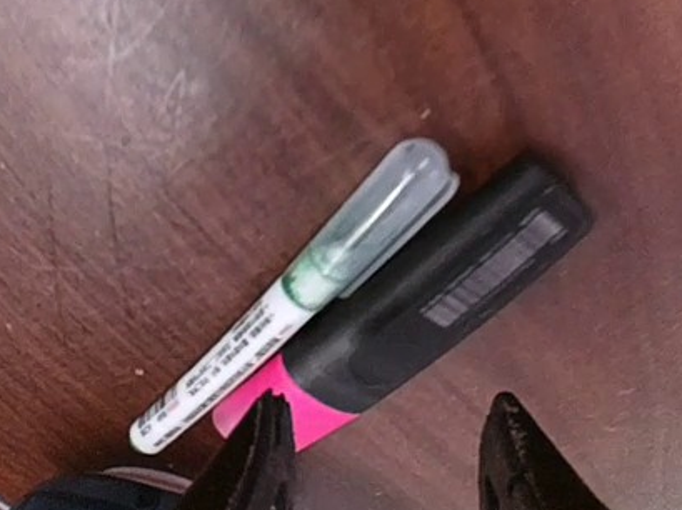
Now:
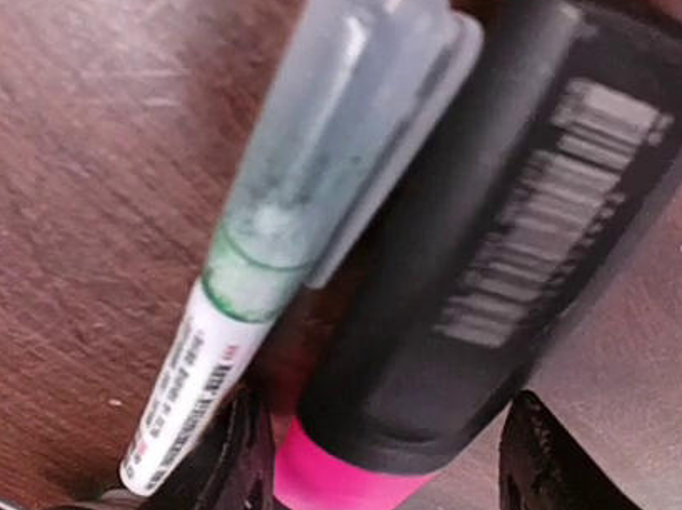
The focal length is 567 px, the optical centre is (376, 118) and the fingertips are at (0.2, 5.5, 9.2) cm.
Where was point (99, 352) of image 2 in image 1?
[139, 326]
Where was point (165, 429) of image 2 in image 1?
[206, 387]
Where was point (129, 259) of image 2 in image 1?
[181, 253]
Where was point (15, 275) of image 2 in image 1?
[93, 263]
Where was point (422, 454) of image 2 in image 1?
[368, 394]
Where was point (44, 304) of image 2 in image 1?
[109, 286]
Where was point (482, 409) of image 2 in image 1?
[419, 367]
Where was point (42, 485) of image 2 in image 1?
[41, 468]
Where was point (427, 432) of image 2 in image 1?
[379, 379]
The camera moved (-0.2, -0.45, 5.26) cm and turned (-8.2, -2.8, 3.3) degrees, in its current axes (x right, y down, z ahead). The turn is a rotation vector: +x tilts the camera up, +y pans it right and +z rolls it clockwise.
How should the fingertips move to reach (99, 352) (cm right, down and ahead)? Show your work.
In image 1: (139, 326)
Lens distortion: significant, but it mostly cancels in the depth
Corrected for the turn = (139, 326) rotated by (8.2, 2.8, -3.3) degrees = (189, 247)
Shift in y = 247 − 352 = -105 px
Pixels from centre = 247 − 118 = 129 px
Depth = (focal length × move down − pixels from centre × move ahead) / shift = (567 × (-0.45) − 129 × 5.26) / (-105) = (-255.15 − 678.54) / (-105) = -933.69 / (-105) = 8.9 cm
Right of the camera ≈ -5.1 cm
Down from the camera ≈ 4.3 cm
From the fingertips = (right, down, depth) − fingertips = (-5.1, 4.3, 8.9) − (0.2, 5.5, 9.2) = (-5.3, -1.2, -0.3) cm
Is that point where the fingertips would close? no
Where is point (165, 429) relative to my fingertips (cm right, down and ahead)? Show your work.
In image 1: (206, 387)
Lens distortion: significant, but it mostly cancels in the depth
Corrected for the turn = (206, 387) rotated by (8.2, 2.8, -3.3) degrees = (257, 298)
Shift in y = 298 − 429 = -131 px
Pixels from centre = 298 − 118 = 180 px
Depth = (focal length × move down − pixels from centre × move ahead) / shift = (567 × (-0.45) − 180 × 5.26) / (-131) = (-255.15 − 946.8) / (-131) = -1201.95 / (-131) = 9.2 cm
Right of the camera ≈ -4.0 cm
Down from the camera ≈ 5.9 cm
From the fingertips = (right, down, depth) − fingertips = (-4.0, 5.9, 9.2) − (0.2, 5.5, 9.2) = (-4.2, 0.4, 0.0) cm
Is that point where the fingertips would close? maybe
